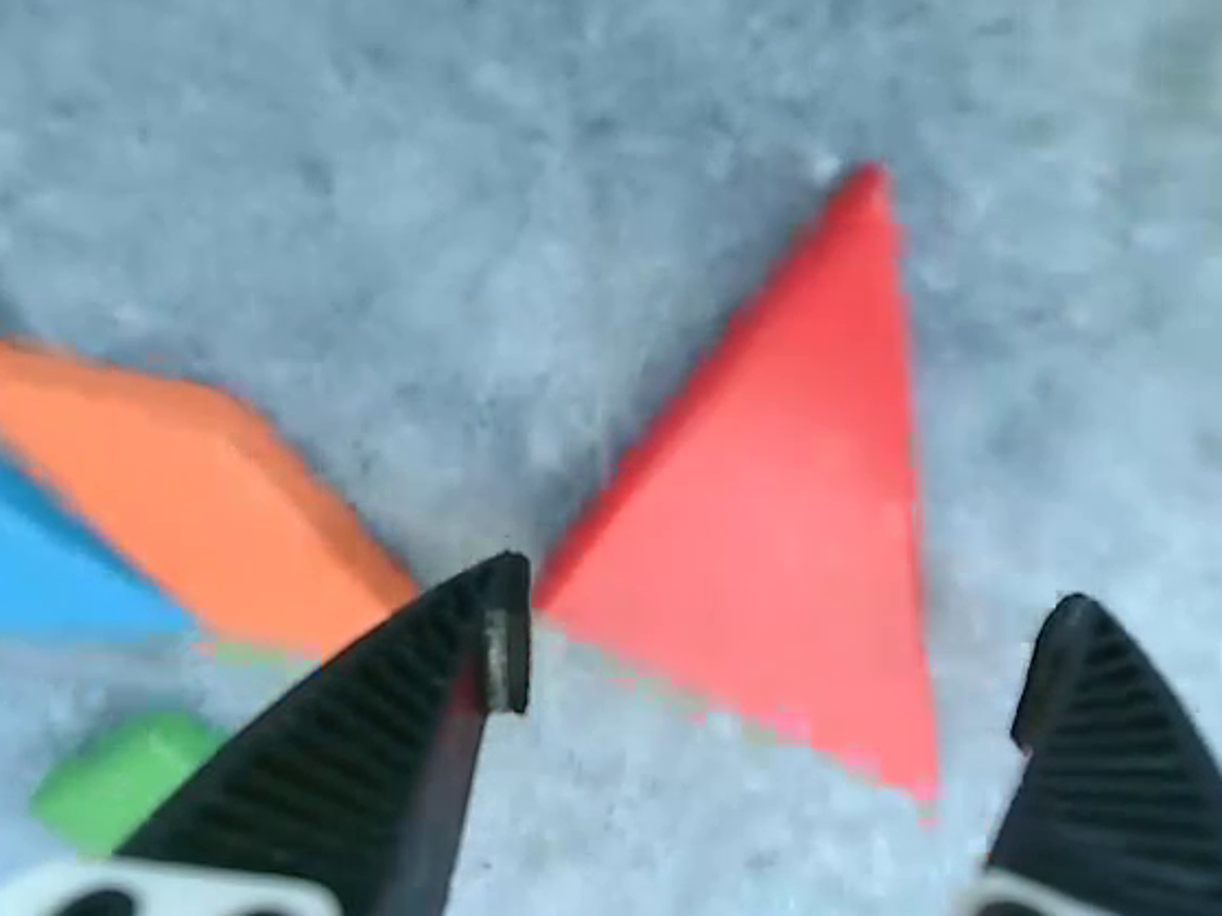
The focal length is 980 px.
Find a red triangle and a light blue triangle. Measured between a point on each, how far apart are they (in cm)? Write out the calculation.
Red triangle: at (744, 562), depth ≈ 12.3 cm
Light blue triangle: at (14, 571), depth ≈ 13.2 cm
Offset in the image plane ≈ 9.6 cm
Depth offset = 13.2 - 12.3 = 0.9 cm
Distance = √(offset in the image plane² + depth offset²) = √(9.6² + 0.9²) = 9.6 cm
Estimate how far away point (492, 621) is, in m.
0.108
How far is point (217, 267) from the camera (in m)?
0.112
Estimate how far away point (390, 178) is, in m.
0.104
